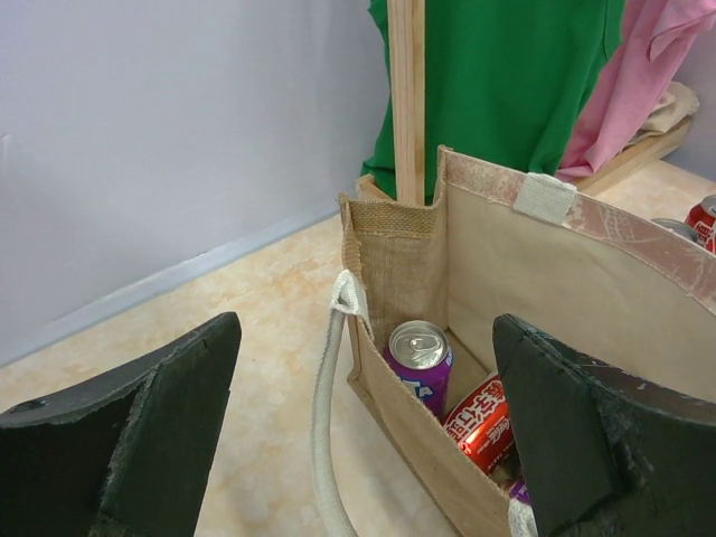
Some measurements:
1. left shift needed to align gripper with the red can at (x=478, y=424)? True or false?
False.
2. In the left-right direction, how far is the purple can at (x=418, y=352) from the fingers (mm)? No need to be exact.
Probably 48 mm right.
3. Camera-to-red can at (x=478, y=424) range (mm)? No need to be exact.
Its depth is about 393 mm.
